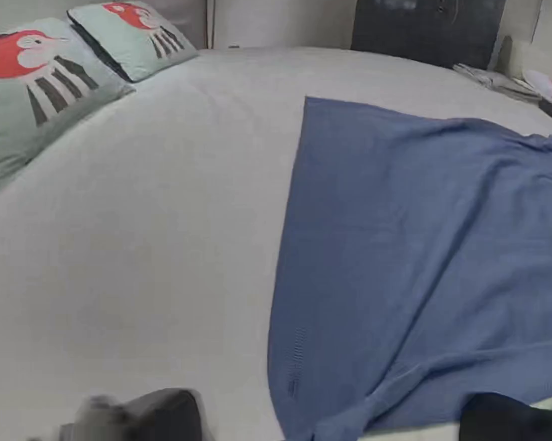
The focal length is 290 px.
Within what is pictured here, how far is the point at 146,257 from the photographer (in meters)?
0.21

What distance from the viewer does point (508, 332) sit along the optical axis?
0.14 metres

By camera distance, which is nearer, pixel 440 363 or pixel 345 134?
pixel 440 363

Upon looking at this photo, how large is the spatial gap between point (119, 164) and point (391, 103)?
451 millimetres

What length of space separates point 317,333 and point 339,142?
0.24 metres

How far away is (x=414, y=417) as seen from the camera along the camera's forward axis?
0.11 meters

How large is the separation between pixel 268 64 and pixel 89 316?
78.6 cm

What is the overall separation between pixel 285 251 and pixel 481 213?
0.20m

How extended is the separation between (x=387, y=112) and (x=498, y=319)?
14.44 inches

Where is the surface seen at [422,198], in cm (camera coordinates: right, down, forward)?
(13.7, -2.5, 24.6)

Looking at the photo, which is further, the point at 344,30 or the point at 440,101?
the point at 344,30

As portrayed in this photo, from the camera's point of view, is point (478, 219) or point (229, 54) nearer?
point (478, 219)

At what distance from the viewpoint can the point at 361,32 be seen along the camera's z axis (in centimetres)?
229.4

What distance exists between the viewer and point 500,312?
0.490 ft

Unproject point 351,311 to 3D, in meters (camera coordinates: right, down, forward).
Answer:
(0.045, 0.055, 0.163)

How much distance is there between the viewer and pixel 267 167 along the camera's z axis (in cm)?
29.3

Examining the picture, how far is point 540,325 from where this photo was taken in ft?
0.45

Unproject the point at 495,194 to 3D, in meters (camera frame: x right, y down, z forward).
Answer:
(0.236, -0.038, 0.249)

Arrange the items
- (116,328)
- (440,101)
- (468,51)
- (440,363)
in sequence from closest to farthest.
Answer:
(440,363), (116,328), (440,101), (468,51)

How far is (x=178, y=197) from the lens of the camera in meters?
0.26

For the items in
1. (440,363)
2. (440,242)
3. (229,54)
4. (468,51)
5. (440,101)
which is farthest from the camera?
(468,51)

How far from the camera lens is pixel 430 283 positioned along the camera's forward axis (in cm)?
17.2
